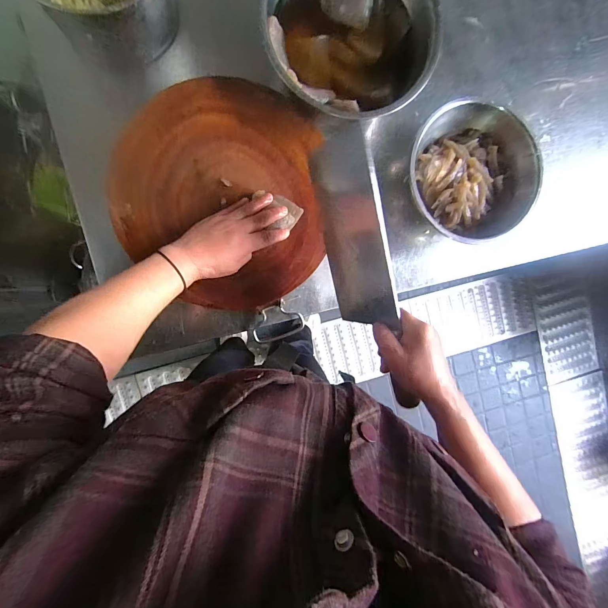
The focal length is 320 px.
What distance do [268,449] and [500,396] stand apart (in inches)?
77.32

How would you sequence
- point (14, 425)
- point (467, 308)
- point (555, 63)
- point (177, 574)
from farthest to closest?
point (467, 308) → point (555, 63) → point (14, 425) → point (177, 574)

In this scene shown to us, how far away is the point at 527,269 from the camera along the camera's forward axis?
1589 millimetres

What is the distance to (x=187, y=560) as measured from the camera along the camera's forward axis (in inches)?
5.44

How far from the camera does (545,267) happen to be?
1.585m

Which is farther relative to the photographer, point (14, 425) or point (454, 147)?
point (454, 147)

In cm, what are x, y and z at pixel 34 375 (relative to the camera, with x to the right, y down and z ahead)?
(-19.2, 5.1, 22.5)

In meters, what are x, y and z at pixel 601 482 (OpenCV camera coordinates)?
(1.832, 1.102, 1.941)

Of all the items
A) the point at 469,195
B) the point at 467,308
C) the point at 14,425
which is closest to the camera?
the point at 14,425

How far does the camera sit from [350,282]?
0.429 metres

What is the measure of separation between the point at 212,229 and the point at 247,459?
0.316 m

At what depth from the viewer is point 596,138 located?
23.60 inches

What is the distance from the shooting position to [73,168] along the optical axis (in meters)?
0.501

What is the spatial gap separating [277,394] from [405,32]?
22.34 inches

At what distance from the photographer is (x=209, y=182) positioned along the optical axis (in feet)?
1.546

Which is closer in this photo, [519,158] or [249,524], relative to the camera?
[249,524]

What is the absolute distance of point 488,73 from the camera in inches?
22.08

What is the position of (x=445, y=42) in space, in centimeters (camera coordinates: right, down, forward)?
(25.2, -46.6, 56.1)

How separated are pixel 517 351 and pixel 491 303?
326mm

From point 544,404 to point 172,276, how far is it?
2128 millimetres

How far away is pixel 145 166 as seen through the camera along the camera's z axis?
1.482ft

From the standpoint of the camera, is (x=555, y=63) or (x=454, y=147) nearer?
(x=454, y=147)

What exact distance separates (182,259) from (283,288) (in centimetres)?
16.2
